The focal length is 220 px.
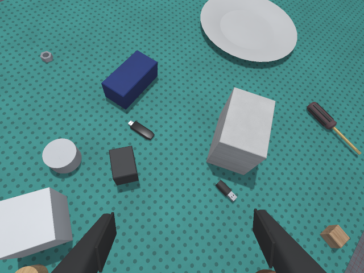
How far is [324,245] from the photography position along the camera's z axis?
1.015 feet

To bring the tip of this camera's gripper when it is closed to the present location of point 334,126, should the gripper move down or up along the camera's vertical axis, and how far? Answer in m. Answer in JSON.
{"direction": "up", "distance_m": 0.073}

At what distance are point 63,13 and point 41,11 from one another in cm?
4.0

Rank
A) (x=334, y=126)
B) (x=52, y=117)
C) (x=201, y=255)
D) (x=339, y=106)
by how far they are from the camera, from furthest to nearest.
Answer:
(x=339, y=106) > (x=334, y=126) > (x=52, y=117) > (x=201, y=255)

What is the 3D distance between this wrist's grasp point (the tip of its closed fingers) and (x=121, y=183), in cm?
17.7

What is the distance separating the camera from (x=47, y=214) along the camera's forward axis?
0.23m

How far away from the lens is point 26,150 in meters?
0.32

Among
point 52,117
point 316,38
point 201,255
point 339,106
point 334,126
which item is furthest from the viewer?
point 316,38

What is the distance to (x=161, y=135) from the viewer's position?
0.35 m

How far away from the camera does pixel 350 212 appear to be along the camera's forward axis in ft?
1.09

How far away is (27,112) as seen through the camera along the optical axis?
34.1 centimetres

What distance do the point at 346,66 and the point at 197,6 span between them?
34.4cm

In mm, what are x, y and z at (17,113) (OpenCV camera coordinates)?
(-249, -35, 339)

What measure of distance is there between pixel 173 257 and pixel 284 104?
0.31 meters

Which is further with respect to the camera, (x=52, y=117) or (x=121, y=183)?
(x=52, y=117)

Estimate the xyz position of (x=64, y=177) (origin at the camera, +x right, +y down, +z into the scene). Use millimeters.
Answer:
(-162, 56, 307)

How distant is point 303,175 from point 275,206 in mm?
73

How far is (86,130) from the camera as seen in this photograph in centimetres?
34.0

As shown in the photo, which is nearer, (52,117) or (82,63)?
(52,117)

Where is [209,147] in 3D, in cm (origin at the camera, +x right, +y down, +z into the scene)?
(4.3, 1.7, 35.2)

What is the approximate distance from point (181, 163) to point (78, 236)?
163mm

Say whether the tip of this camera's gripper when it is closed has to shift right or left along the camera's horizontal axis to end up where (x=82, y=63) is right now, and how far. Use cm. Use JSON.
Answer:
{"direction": "left", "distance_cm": 17.7}

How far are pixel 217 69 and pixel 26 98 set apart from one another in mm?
326

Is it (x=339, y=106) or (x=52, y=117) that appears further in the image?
(x=339, y=106)

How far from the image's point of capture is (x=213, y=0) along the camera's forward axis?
48.8 cm

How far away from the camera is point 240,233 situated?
0.30 meters

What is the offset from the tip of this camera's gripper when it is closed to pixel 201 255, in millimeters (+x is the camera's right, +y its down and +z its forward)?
(23, 96, 138)
